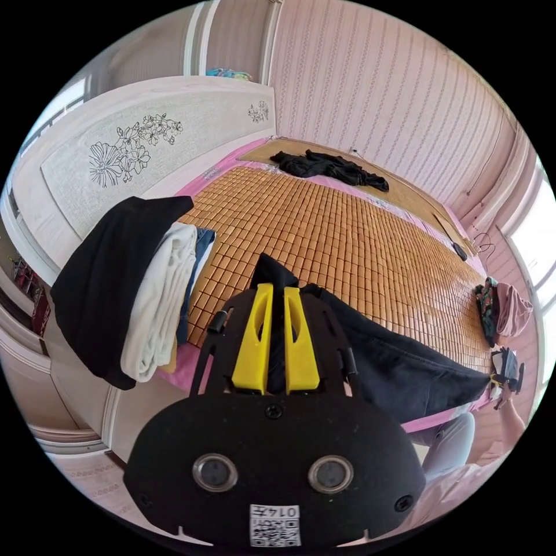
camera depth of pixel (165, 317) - 24.7 centimetres
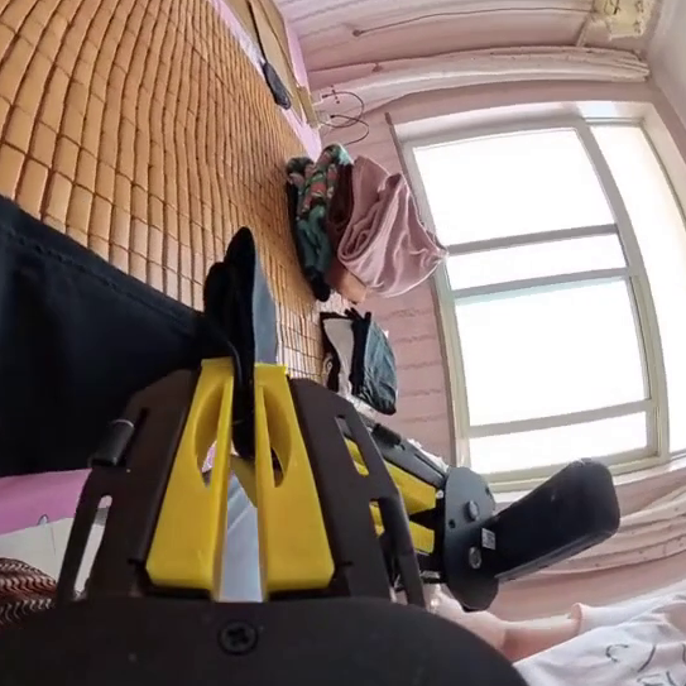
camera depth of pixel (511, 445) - 185.6 centimetres
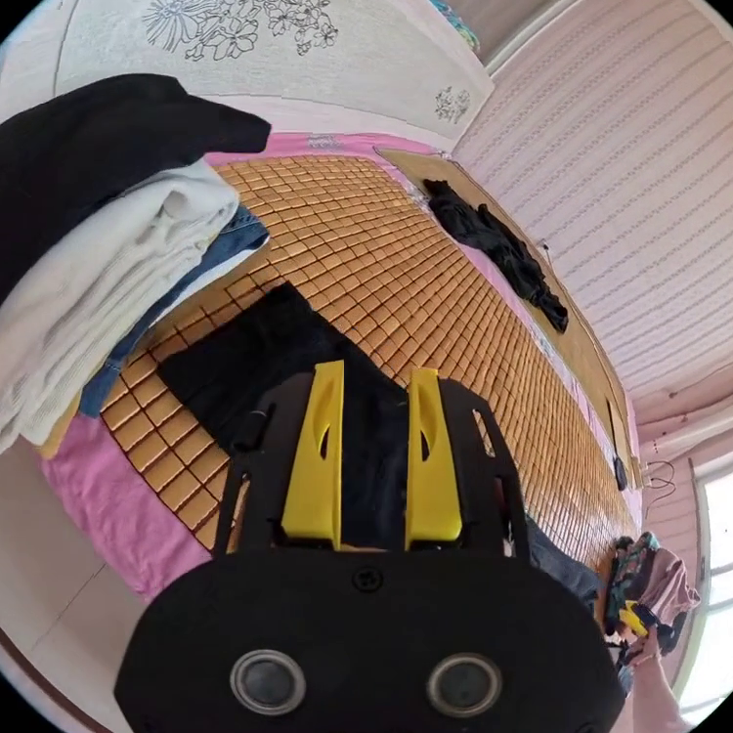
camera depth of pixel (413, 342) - 47.9 centimetres
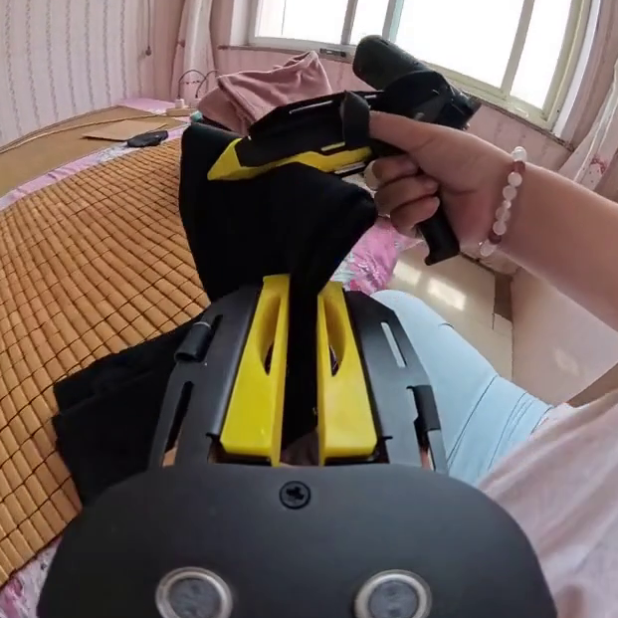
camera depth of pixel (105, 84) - 118.7 centimetres
